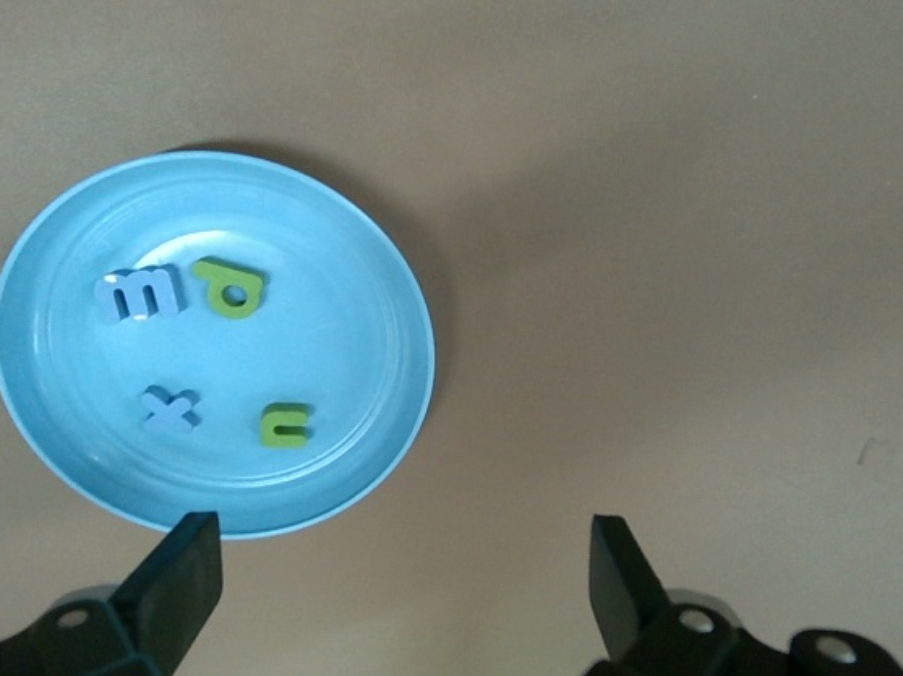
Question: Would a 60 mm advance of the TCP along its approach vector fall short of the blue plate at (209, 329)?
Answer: Yes.

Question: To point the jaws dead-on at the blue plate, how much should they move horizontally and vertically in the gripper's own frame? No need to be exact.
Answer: 105 mm left / 41 mm up.

